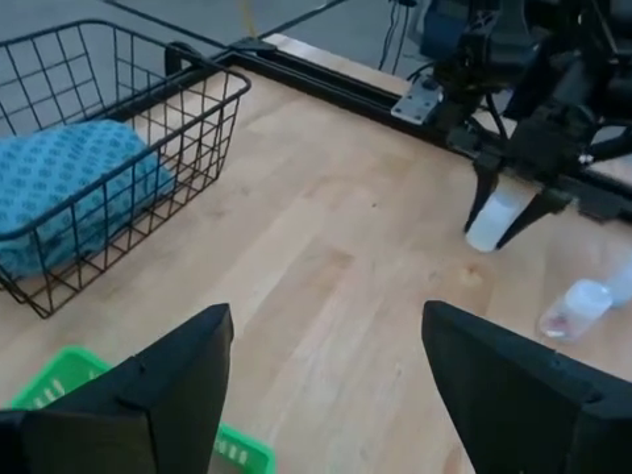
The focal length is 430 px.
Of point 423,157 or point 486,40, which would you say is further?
point 423,157

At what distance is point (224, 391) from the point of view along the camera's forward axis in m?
0.096

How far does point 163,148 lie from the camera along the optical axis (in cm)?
51.0

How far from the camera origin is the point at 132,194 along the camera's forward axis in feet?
1.229

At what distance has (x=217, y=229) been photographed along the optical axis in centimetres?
44.2

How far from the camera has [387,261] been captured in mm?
457

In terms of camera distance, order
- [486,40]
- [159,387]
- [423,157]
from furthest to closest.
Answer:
[423,157] → [486,40] → [159,387]

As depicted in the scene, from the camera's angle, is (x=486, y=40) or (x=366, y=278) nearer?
(x=366, y=278)

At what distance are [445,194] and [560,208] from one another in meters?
0.149

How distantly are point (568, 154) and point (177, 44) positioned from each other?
1.841 ft

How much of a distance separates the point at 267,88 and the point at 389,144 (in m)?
0.216

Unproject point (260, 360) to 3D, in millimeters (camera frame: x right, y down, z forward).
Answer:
(-46, 101, 348)

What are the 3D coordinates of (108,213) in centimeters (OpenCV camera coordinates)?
(-18.6, -2.1, 37.1)

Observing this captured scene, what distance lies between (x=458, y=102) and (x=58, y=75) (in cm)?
226.4

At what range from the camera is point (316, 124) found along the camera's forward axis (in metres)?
0.631

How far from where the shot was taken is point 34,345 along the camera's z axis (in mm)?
316

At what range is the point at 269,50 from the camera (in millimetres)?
727

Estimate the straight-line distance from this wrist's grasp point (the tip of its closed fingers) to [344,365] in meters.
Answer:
0.265

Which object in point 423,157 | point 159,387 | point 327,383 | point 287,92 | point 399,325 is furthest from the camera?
point 287,92

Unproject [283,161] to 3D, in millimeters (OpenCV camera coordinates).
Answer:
(-43, -98, 551)

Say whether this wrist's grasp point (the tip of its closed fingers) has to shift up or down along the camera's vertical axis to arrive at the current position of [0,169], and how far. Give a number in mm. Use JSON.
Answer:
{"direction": "up", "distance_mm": 75}

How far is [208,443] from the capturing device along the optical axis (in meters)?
0.085

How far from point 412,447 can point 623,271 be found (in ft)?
1.009

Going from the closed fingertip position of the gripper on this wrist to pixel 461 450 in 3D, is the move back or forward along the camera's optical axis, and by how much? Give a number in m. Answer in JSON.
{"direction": "forward", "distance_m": 0.218}

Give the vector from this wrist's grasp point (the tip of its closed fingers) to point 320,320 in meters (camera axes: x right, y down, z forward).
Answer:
(0.000, 0.056, 0.278)

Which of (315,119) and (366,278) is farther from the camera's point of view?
(315,119)

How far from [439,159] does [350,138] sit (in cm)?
13.0
